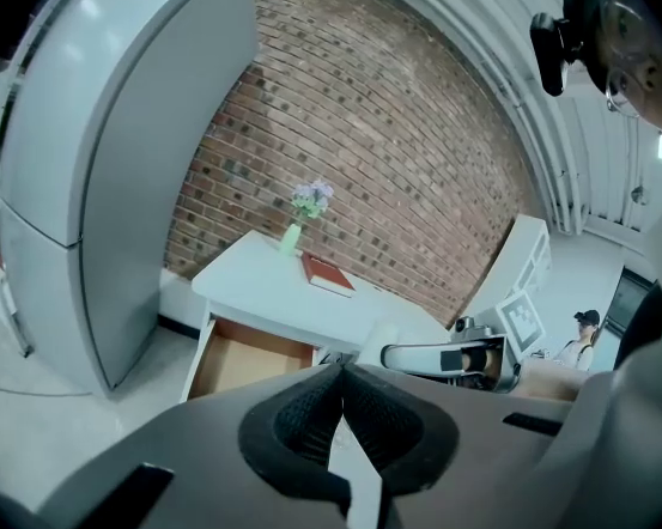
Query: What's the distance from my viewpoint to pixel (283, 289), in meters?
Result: around 0.493 meters
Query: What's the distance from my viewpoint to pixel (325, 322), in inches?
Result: around 17.3 inches
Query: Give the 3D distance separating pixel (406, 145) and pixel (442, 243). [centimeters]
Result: around 72.6 centimeters
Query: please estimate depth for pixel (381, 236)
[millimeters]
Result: around 1072 millimeters
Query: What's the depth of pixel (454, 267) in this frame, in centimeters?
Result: around 130.8 centimeters
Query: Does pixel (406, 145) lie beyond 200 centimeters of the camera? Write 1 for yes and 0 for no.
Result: 0
